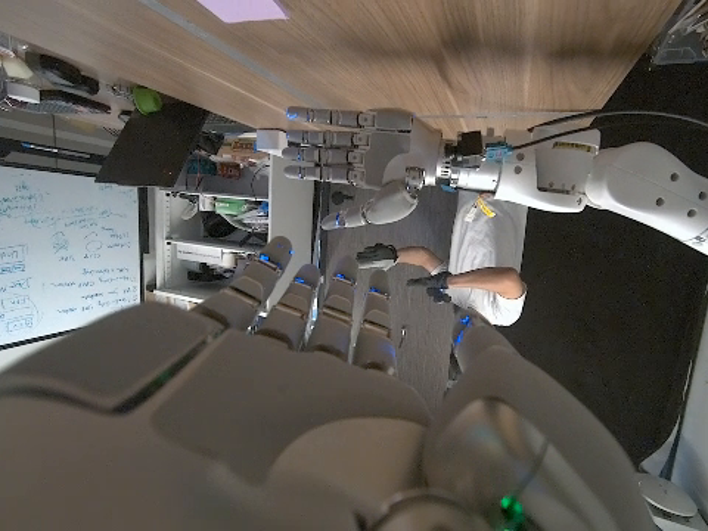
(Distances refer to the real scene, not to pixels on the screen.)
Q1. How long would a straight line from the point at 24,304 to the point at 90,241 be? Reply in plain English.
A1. Measured point to point, the point at 24,304 and the point at 90,241 are 36cm apart.

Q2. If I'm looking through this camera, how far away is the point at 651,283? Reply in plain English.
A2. The point at 651,283 lies at roughly 152cm from the camera.

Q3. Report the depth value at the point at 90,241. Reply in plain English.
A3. The point at 90,241 lies at roughly 184cm from the camera.

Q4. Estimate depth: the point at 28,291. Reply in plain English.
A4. Relative to the camera, the point at 28,291 sits at a depth of 167cm.

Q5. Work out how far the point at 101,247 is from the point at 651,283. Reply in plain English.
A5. In the real scene, the point at 101,247 and the point at 651,283 are separated by 287cm, point to point.

